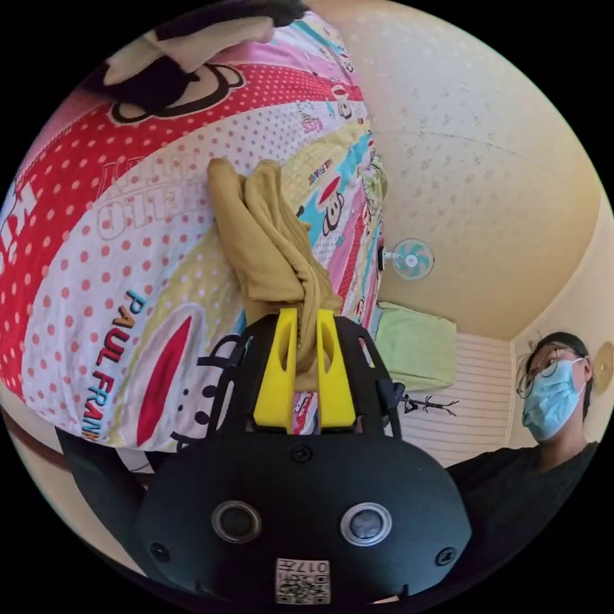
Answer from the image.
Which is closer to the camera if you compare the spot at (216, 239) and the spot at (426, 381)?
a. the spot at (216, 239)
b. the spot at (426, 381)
a

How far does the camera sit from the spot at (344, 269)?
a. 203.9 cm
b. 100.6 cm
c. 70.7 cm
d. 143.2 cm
c

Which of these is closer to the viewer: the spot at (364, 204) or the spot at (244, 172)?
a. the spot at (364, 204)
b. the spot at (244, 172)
b

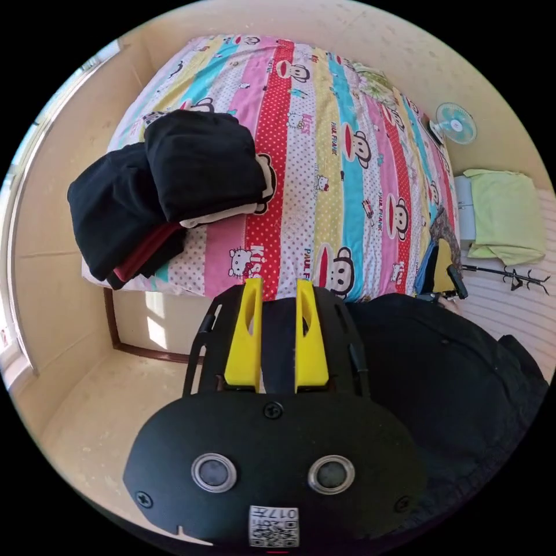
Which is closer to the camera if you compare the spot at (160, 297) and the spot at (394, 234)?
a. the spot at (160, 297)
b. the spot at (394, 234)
b

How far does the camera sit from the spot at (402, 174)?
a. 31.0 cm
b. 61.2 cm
b

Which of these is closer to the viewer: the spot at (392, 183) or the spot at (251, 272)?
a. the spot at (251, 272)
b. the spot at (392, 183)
a

